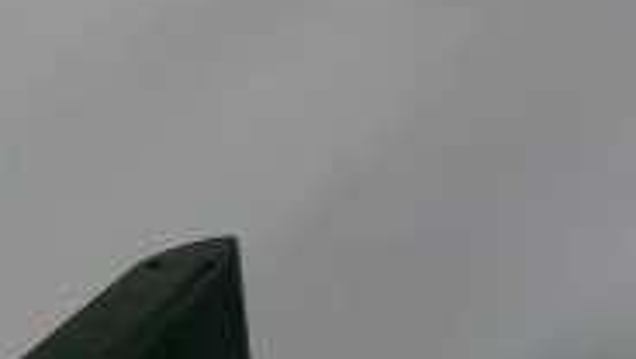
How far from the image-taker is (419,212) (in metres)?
0.17

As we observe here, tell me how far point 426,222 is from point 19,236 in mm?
111

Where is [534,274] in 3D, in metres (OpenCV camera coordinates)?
(0.044, 0.020, 0.149)

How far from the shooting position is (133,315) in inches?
3.20

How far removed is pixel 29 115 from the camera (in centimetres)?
24.0

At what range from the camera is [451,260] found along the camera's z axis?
159 mm

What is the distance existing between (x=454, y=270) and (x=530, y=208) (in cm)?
2.1

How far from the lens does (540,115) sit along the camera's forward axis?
0.552 ft

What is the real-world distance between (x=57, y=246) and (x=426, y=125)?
0.10 metres

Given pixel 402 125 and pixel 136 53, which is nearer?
pixel 402 125

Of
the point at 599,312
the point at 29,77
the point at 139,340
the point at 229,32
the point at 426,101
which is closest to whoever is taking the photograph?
the point at 139,340

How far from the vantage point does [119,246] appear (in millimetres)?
199

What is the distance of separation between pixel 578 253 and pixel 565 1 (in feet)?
0.23

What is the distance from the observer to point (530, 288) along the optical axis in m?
0.15

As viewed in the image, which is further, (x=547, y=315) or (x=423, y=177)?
(x=423, y=177)

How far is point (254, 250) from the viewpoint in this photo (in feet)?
0.59

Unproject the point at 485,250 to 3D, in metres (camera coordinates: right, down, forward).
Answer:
(0.036, 0.015, 0.156)

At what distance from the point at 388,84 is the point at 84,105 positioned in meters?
0.09

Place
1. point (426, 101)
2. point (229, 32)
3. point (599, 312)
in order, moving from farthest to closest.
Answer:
point (229, 32)
point (426, 101)
point (599, 312)

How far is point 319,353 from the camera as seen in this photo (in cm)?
16.0

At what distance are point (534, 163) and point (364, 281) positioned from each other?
4.6 cm

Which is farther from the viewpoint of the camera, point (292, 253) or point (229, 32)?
point (229, 32)

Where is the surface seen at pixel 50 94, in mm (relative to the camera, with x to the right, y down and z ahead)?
(-75, -24, 241)
